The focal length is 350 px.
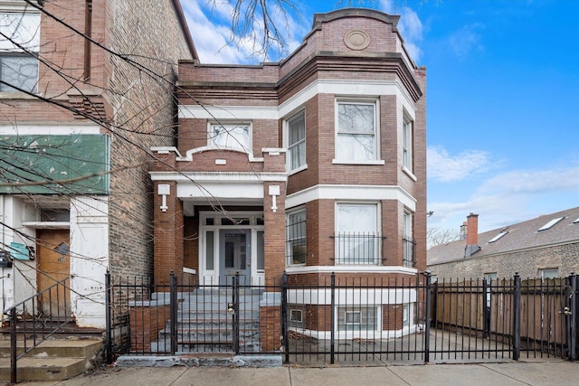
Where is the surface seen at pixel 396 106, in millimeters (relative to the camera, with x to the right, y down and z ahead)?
(3134, -2539, 10367)

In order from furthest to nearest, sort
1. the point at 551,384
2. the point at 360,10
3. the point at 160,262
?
the point at 360,10, the point at 160,262, the point at 551,384

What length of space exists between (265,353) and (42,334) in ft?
13.4

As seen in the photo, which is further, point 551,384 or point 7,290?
point 7,290

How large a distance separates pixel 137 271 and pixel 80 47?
5157mm

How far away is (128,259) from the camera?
26.6ft

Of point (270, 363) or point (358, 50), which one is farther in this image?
point (358, 50)

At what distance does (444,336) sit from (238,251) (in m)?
6.63

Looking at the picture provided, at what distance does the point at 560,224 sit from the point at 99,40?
21.9m

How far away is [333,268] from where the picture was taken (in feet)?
31.7

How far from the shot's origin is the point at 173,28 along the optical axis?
1239 centimetres

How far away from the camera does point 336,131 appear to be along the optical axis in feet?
34.1

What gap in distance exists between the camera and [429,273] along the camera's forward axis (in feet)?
27.9

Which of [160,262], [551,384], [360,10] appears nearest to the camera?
[551,384]

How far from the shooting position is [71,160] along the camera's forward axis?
24.2ft

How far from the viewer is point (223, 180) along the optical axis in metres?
8.99

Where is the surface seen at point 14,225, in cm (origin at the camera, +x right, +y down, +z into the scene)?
(-564, 67, 726)

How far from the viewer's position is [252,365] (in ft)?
21.8

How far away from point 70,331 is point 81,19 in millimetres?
6501

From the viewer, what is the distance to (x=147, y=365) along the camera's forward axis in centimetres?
666

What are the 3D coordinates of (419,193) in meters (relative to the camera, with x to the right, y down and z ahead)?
(4.44, 0.00, 12.14)

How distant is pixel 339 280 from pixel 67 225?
6638mm
